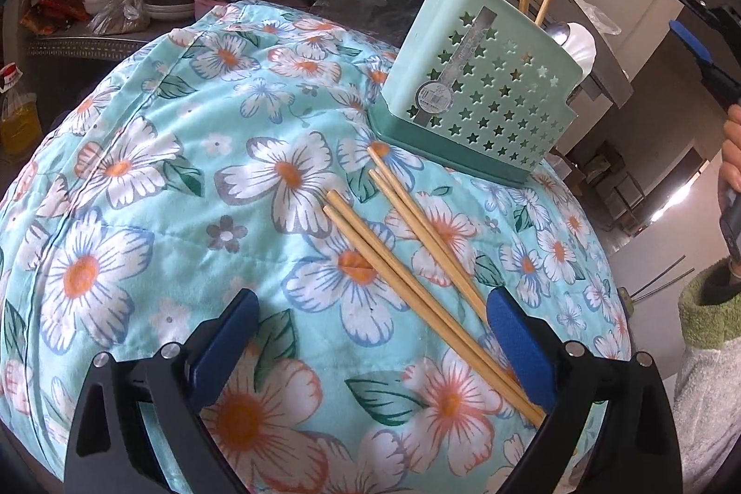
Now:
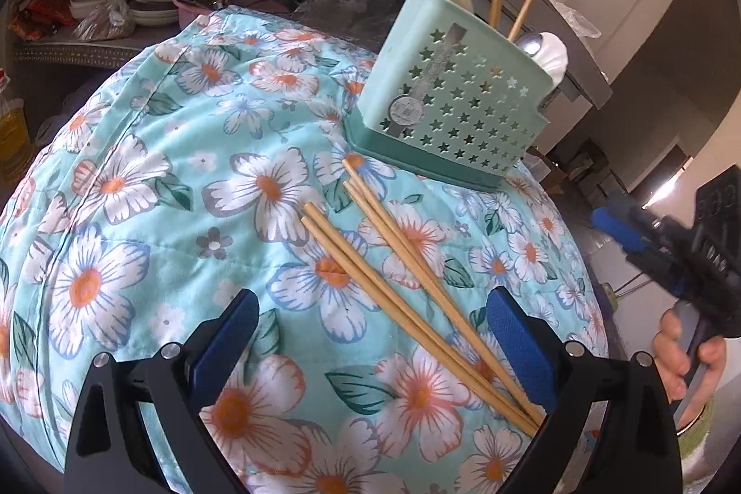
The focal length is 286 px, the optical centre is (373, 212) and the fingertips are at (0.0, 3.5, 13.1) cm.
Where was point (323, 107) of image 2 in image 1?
[346, 95]
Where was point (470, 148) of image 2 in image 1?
[499, 139]
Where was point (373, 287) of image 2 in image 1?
[401, 283]
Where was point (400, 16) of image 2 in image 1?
[425, 2]
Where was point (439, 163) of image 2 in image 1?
[467, 155]
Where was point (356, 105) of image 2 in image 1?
[380, 94]
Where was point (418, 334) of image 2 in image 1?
[450, 336]
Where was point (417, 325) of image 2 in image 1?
[448, 326]
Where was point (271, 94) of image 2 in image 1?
[291, 79]
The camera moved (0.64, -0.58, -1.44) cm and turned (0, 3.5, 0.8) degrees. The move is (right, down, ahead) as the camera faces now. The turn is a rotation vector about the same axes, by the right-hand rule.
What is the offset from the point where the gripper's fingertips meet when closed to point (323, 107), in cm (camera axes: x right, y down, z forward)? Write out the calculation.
Match in image 1: (346, 95)
Lens distortion: too large to triangulate
Estimated depth ≈ 24.1 cm
Right of the camera ≈ -4.5 cm
Down from the camera ≈ -9.4 cm
From the fingertips = (right, down, depth) - fingertips = (-4.5, -9.4, 24.1) - (0.0, 3.5, 13.1) = (-4.5, -12.9, 11.0) cm
Would closing now pinch that exact spot? no
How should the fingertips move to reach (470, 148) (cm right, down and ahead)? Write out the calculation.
Match in image 1: (499, 139)
Lens distortion: small
With the camera's turn undone = (499, 139) rotated by (0, -3.5, -0.8) degrees = (478, 139)
Disparity in y = 139 - 148 = -9 px, too small to triangulate
Estimated depth ≈ 24.5 cm
Right of the camera ≈ 8.8 cm
Down from the camera ≈ -5.9 cm
From the fingertips = (right, down, depth) - fingertips = (8.8, -5.9, 24.5) - (0.0, 3.5, 13.1) = (8.8, -9.4, 11.4) cm
Would closing now pinch that exact spot? no
